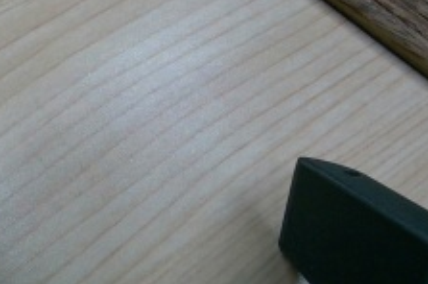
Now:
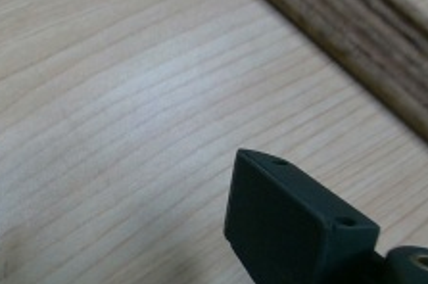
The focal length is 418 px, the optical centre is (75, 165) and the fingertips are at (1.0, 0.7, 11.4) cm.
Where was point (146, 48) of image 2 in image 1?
[129, 21]
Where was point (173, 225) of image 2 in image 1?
[173, 226]
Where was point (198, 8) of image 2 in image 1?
out of view
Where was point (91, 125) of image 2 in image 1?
[69, 115]
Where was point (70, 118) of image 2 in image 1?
[44, 108]
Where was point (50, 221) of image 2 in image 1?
[27, 232]
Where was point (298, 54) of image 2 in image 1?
[305, 15]
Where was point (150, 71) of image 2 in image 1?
[135, 47]
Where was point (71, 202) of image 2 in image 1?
[51, 207]
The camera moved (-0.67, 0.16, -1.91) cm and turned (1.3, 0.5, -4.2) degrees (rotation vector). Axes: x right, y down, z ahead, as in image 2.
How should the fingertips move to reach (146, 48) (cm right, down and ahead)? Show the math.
Match in image 1: (129, 21)
Lens distortion: small
With the camera's turn undone = (129, 21) rotated by (-1.3, -0.5, 4.2) degrees = (135, 36)
Disparity in y = 36 − 48 = -12 px
Pixels from centre = 36 − 165 = -129 px
Depth = (focal length × move down − pixels from centre × move ahead) / disparity = (418 × 0.16 − (-129) × (-1.91)) / (-12) = (66.88 − 246.39) / (-12) = -179.51 / (-12) = 15.0 cm
Right of the camera = (x − centre x) × depth / focal length = (146 − 75) × 15.0 / 418 = 2.5 cm
Down from the camera = (y − centre y) × depth / focal length = (48 − 165) × 15.0 / 418 = -4.2 cm
From the fingertips = (right, down, depth) − fingertips = (2.5, -4.2, 15.0) − (1.0, 0.7, 11.4) = (1.5, -4.9, 3.6) cm
Would the fingertips close on that exact spot? no
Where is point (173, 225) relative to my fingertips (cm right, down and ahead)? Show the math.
Match in image 1: (173, 226)
Lens distortion: small
With the camera's turn undone = (173, 226) rotated by (-1.3, -0.5, 4.2) degrees = (164, 242)
Disparity in y = 242 − 225 = 17 px
Pixels from centre = 242 − 165 = 77 px
Depth = (focal length × move down − pixels from centre × move ahead) / disparity = (418 × 0.16 − 77 × (-1.91)) / 17 = (66.88 − (-147.07)) / 17 = 213.95 / 17 = 12.6 cm
Right of the camera = (x − centre x) × depth / focal length = (173 − 75) × 12.6 / 418 = 3.0 cm
Down from the camera = (y − centre y) × depth / focal length = (225 − 165) × 12.6 / 418 = 1.8 cm
From the fingertips = (right, down, depth) − fingertips = (3.0, 1.8, 12.6) − (1.0, 0.7, 11.4) = (2.0, 1.1, 1.2) cm
Would the fingertips close on that exact spot? maybe
